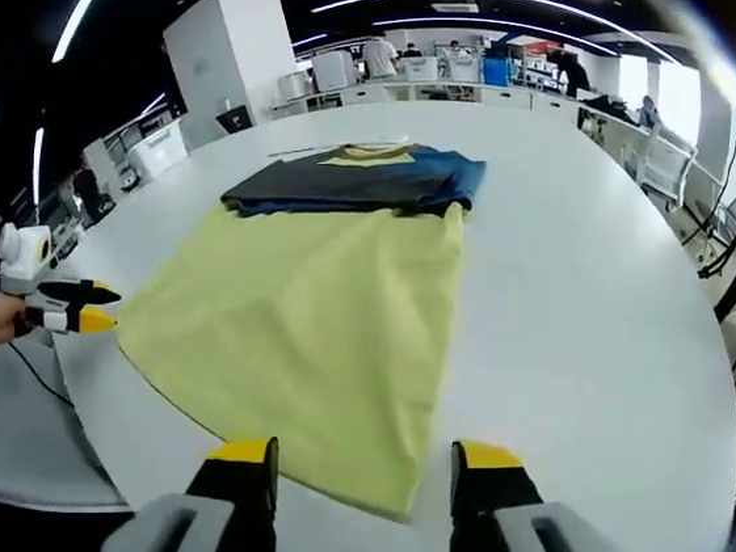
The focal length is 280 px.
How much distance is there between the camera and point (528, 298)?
16.3 centimetres

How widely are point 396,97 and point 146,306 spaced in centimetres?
260.5

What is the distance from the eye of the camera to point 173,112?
2260 millimetres

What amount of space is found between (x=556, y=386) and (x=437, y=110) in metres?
0.774

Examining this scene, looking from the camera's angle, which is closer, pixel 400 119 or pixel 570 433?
pixel 570 433

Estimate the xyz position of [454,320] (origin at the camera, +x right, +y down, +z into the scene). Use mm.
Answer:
(53, 26, 160)

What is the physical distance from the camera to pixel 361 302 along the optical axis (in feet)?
0.587

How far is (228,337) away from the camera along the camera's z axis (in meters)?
0.176

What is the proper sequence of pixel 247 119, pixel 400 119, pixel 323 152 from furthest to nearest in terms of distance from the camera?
pixel 247 119
pixel 400 119
pixel 323 152

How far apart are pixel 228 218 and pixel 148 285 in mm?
136

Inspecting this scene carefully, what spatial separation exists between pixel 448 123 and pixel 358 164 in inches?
12.26

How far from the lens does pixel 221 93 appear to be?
82.75 inches

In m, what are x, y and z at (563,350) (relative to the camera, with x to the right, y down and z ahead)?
(0.117, 0.040, 0.131)

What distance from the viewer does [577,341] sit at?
0.434ft

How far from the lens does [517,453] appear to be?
9.7cm

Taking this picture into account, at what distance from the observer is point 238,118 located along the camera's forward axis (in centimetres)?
214.1

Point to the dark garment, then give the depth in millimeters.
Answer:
(357, 178), 327 millimeters

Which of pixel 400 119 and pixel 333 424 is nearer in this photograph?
pixel 333 424
